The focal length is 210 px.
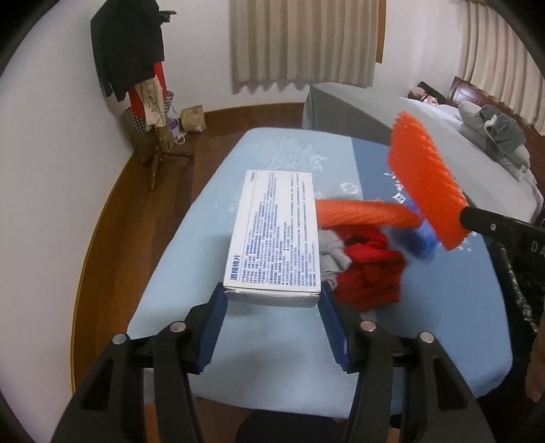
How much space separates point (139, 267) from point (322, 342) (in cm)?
94.7

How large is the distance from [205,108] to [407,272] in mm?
2174

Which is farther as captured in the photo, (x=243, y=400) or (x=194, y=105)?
(x=194, y=105)

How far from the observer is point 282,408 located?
0.148 metres

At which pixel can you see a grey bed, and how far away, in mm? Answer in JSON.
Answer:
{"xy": [374, 105], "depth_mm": 975}

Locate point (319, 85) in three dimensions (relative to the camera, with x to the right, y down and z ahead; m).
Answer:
(0.386, -1.204, 1.372)

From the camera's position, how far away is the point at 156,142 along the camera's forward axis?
120.0cm

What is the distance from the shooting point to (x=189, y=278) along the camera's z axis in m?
0.238

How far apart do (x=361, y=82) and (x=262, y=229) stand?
255.2 cm

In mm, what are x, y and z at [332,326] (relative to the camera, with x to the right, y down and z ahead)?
(28, 44, 87)

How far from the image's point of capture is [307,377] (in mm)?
166

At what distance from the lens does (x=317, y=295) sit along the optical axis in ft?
0.357

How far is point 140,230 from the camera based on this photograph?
3.229 ft

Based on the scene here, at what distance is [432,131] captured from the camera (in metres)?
0.826

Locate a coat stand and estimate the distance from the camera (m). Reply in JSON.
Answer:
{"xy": [157, 155], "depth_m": 1.226}

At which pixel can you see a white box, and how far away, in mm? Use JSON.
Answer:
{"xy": [276, 234], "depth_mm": 130}

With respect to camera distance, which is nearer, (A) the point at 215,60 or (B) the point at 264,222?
(B) the point at 264,222

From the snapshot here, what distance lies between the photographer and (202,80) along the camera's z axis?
59.79 inches

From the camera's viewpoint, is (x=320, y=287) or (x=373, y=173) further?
(x=373, y=173)

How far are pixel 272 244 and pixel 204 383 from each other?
6.35 inches

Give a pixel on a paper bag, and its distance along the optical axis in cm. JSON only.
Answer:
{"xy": [193, 119], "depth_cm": 168.8}

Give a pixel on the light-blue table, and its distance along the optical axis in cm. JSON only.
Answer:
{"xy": [163, 300], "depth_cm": 21.7}
